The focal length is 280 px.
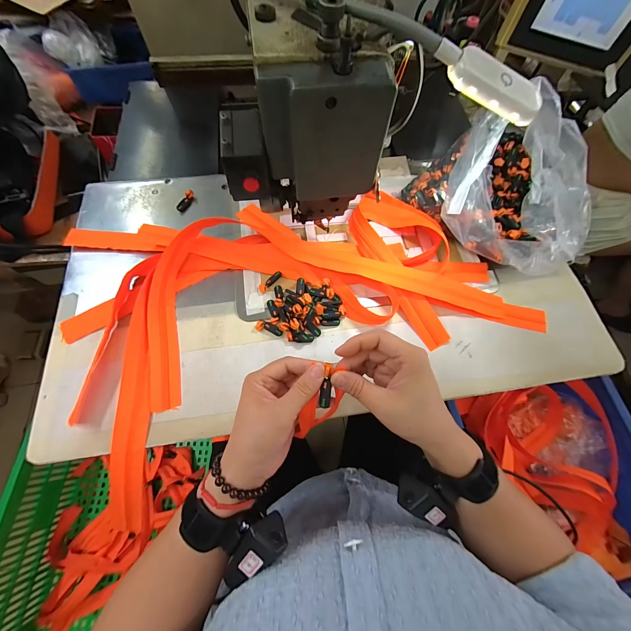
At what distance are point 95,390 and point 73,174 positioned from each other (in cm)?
57.3

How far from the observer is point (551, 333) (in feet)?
1.249

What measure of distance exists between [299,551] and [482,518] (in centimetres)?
18.3

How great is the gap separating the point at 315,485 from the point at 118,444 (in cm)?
29.8

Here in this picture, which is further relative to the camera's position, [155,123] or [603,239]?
[603,239]

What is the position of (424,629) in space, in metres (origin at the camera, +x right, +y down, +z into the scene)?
(0.078, 0.225, 0.200)

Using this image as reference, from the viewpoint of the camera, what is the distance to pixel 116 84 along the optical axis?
0.641m

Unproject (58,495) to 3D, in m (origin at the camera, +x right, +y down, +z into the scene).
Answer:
(-0.624, 0.437, 0.677)

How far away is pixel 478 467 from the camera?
0.844ft

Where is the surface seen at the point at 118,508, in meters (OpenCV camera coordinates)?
(-0.223, 0.218, 0.315)

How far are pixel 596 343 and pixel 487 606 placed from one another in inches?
14.00

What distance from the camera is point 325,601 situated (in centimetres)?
21.6

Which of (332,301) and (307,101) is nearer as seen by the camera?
(307,101)

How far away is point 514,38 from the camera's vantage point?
37.8 cm

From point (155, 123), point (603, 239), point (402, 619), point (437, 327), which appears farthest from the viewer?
point (603, 239)

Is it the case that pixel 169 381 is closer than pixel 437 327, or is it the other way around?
pixel 169 381

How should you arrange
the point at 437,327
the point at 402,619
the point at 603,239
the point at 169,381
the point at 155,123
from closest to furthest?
1. the point at 402,619
2. the point at 169,381
3. the point at 437,327
4. the point at 155,123
5. the point at 603,239

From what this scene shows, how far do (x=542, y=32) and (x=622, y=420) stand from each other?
0.672m

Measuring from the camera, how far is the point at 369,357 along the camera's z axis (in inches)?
11.10

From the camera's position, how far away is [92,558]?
0.662 metres

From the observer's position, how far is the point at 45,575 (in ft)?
2.151

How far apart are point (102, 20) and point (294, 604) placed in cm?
103.3

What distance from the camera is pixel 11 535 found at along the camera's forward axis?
59.1cm
